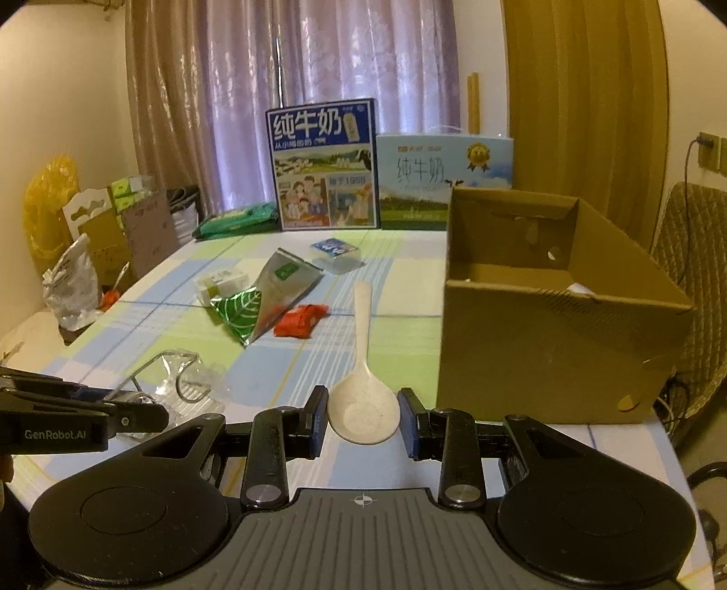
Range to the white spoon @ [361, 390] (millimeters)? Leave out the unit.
141
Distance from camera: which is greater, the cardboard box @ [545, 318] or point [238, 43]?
point [238, 43]
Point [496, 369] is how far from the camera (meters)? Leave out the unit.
0.242
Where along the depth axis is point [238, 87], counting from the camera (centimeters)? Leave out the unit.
134.5
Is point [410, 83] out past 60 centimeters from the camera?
yes
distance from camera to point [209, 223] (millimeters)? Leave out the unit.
734
